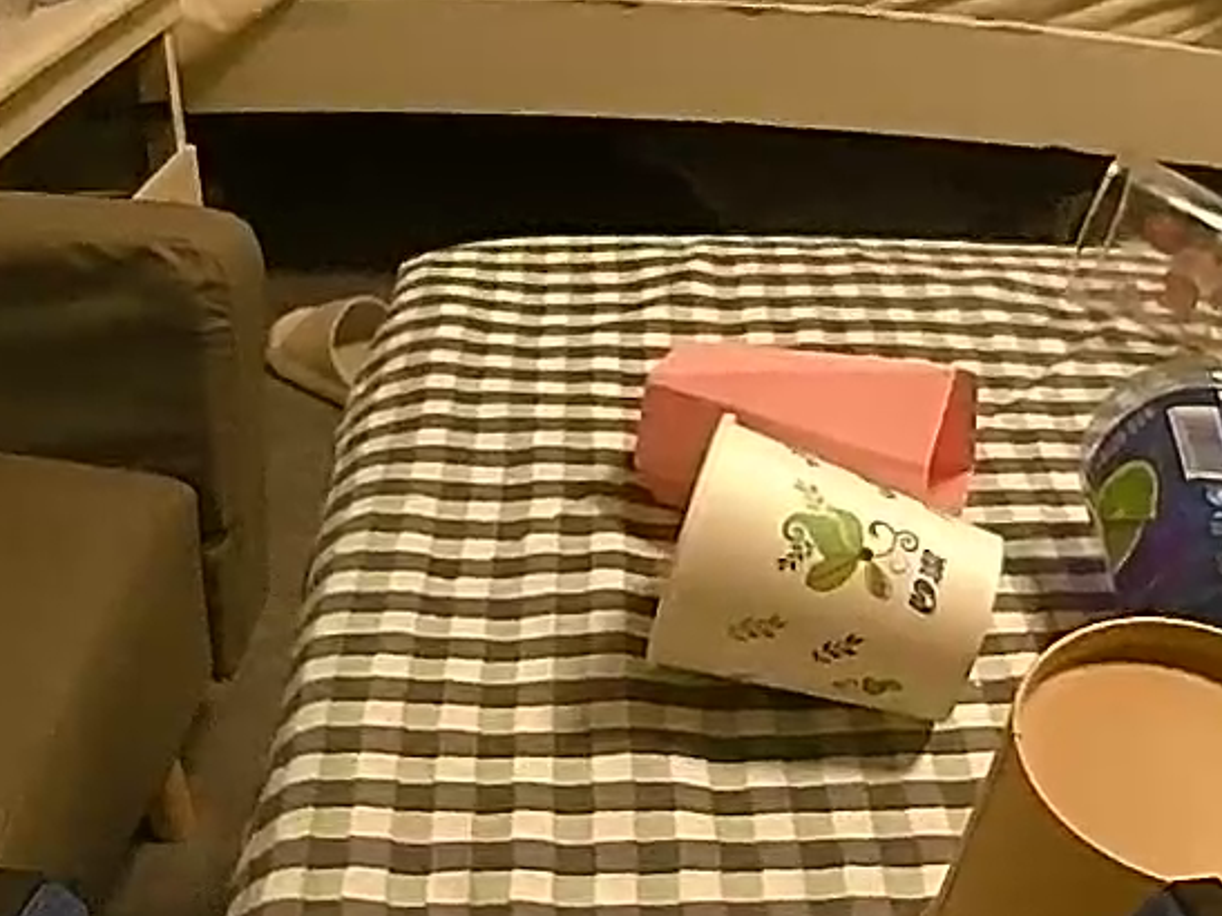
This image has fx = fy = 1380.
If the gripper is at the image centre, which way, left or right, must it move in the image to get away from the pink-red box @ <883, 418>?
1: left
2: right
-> 1
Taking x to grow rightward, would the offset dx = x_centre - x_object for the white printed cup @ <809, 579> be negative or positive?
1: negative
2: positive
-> 1
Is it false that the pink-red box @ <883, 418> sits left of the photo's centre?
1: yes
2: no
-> 1
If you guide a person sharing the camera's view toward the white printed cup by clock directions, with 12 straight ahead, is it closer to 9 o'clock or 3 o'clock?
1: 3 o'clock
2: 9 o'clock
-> 1
